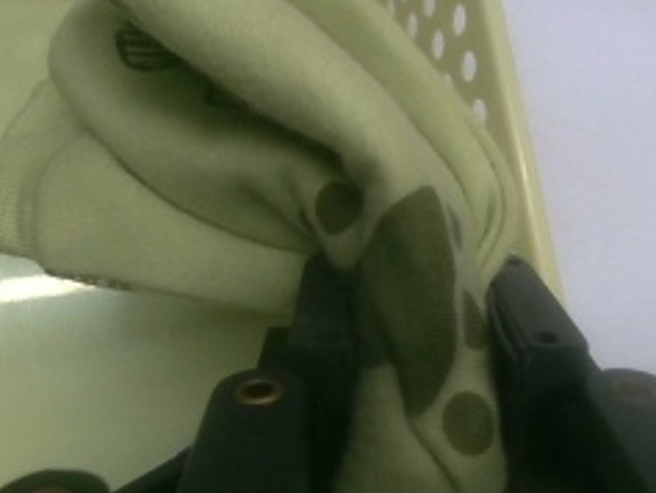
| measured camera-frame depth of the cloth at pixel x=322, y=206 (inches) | 4 |
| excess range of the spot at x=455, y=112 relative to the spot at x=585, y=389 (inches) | 1 |
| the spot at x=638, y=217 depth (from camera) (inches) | 10 |
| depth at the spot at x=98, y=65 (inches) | 4 |
